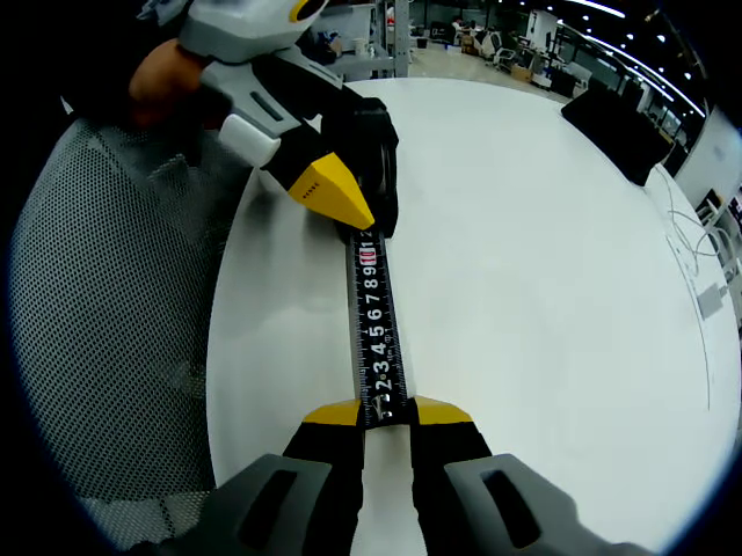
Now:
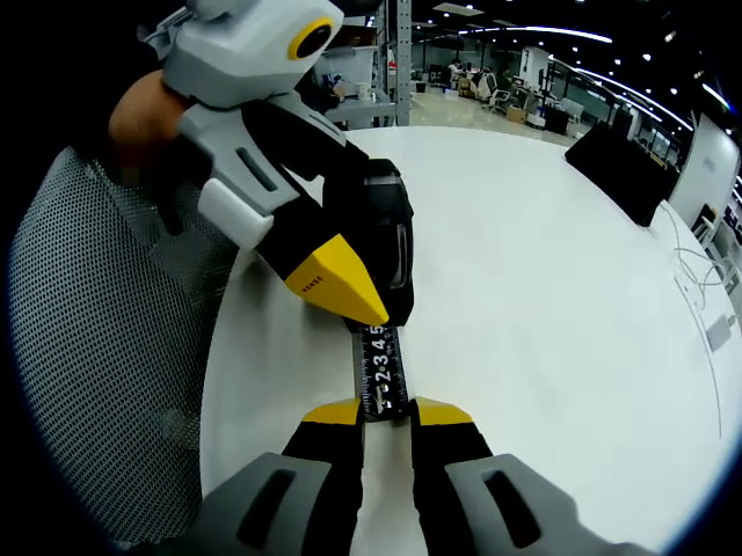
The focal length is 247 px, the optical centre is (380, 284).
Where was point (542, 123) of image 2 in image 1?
[547, 84]
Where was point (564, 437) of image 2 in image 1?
[548, 354]
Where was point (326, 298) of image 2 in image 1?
[321, 203]
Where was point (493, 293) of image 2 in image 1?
[478, 217]
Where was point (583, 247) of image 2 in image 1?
[571, 190]
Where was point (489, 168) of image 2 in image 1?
[482, 115]
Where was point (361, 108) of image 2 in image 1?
[358, 62]
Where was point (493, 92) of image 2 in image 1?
[497, 50]
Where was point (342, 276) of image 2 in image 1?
[335, 182]
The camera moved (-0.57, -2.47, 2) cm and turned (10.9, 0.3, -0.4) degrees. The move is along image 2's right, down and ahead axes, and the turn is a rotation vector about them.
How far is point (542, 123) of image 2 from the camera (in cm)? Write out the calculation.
Same point in image 1: (547, 84)
Lens distortion: too large to triangulate
Estimated depth ≈ 291.8 cm
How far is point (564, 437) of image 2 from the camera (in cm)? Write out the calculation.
Same point in image 1: (548, 354)
Lens distortion: too large to triangulate
Estimated depth ≈ 9.8 cm
